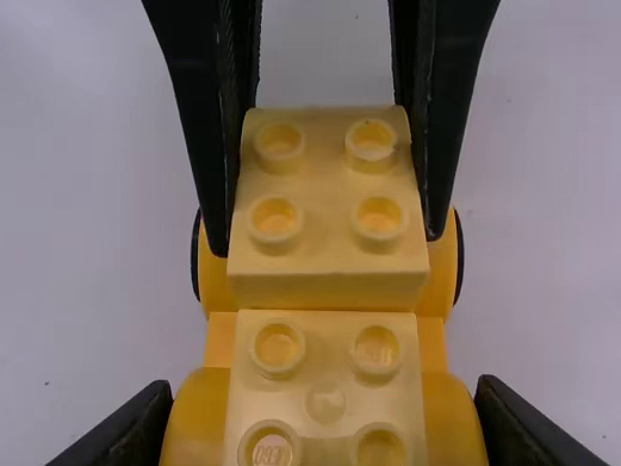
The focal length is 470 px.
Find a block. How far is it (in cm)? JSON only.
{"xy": [327, 436], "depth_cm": 7.2}
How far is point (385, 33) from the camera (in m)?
0.176
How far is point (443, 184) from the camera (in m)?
0.081
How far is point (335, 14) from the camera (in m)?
0.181
